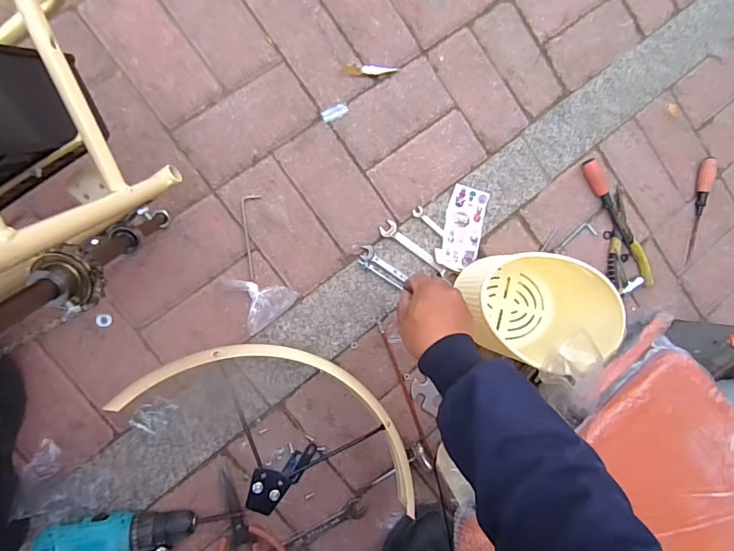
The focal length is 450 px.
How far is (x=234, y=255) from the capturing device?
65.1 cm

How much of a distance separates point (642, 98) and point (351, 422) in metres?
0.781

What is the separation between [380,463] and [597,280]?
1.407 feet

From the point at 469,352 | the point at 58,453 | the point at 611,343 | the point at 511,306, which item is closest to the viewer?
the point at 469,352

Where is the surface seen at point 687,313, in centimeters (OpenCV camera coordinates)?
(62.1, 7.2, 85.5)

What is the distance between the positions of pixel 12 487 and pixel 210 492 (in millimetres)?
231

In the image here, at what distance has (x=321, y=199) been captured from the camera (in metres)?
0.675

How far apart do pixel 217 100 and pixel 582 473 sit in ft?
2.059

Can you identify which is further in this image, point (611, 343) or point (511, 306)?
point (511, 306)

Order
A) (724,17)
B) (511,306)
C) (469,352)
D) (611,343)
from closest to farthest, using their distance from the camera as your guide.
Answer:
(469,352) → (611,343) → (511,306) → (724,17)

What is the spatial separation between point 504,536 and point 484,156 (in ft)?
1.875

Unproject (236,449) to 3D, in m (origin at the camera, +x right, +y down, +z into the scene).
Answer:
(-0.189, 0.253, 0.653)

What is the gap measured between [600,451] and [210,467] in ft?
1.746

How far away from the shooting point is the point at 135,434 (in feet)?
2.018

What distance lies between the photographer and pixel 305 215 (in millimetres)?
669

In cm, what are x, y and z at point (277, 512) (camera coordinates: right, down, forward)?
(-13.2, 34.9, 66.3)

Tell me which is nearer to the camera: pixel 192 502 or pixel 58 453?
pixel 58 453

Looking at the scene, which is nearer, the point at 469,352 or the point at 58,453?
the point at 469,352

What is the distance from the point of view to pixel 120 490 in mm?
610

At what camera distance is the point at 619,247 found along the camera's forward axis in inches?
31.38

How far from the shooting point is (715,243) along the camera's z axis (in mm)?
860

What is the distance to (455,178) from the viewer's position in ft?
2.405

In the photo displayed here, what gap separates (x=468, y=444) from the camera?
0.416 meters
